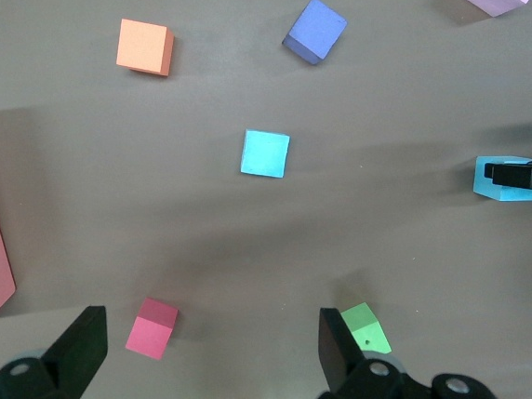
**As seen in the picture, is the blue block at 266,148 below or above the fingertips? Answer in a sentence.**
In the picture, the blue block at 266,148 is above the fingertips.

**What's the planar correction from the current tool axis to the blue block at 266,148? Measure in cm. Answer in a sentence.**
Aligning the claw with the blue block at 266,148 in the gripper's frame takes 5.1 centimeters right and 7.6 centimeters up.

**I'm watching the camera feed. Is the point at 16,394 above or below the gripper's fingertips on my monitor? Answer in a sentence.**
In the image, the point at 16,394 is below the gripper's fingertips.

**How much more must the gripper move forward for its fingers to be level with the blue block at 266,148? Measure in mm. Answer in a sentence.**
To be level with the blue block at 266,148, the gripper must still advance 350 millimeters.

